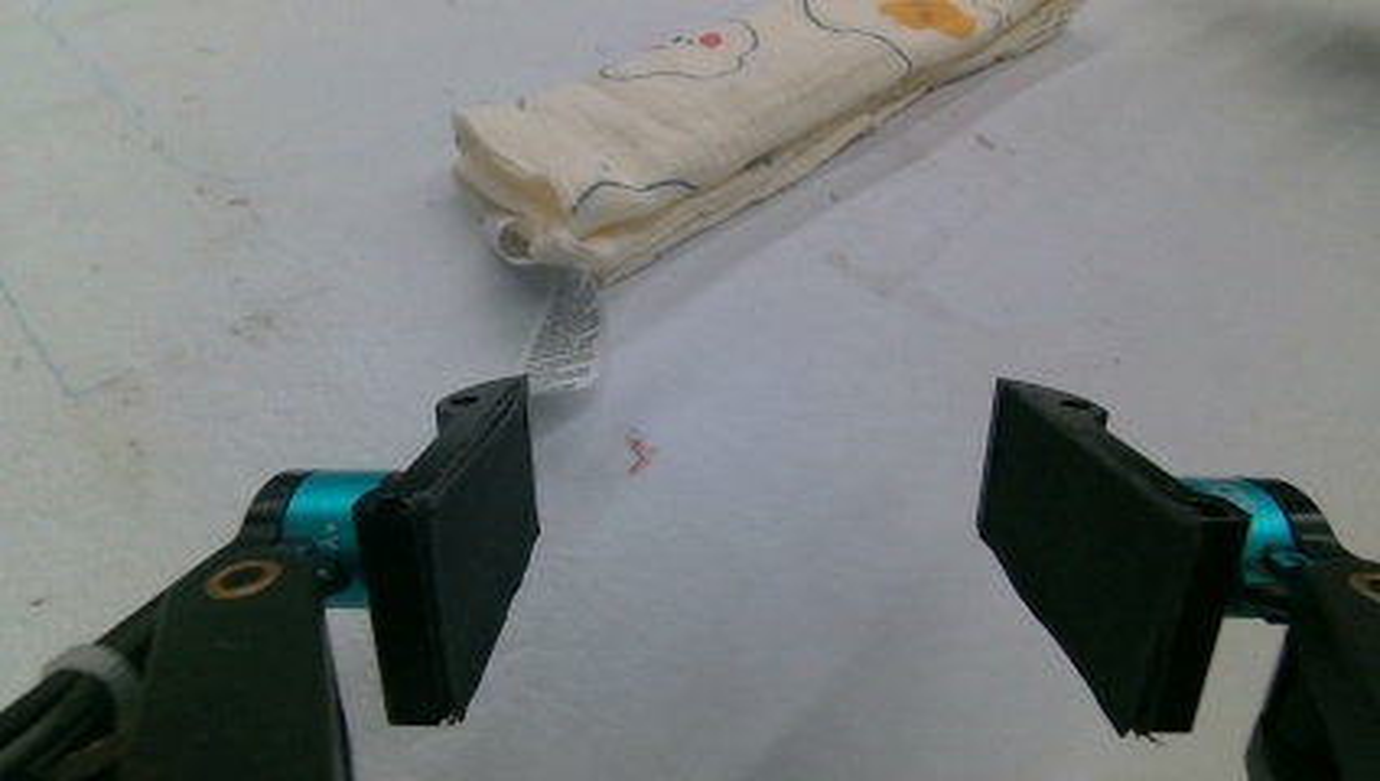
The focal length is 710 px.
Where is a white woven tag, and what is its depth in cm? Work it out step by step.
Position in the image: (564, 333)
Endpoints: (538, 332), (596, 336)
Size in the image = √((596 - 538)² + (336 - 332)²) = 58 px
Real size ≈ 1.6 cm
Distance from the camera = focal length × real size / size in the image = 710 × 1.6 / 58 = 19.6 cm
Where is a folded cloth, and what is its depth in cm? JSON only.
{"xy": [717, 125], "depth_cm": 20.9}
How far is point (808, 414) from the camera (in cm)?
17.7
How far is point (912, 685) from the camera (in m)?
0.136
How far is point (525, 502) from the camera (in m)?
0.096
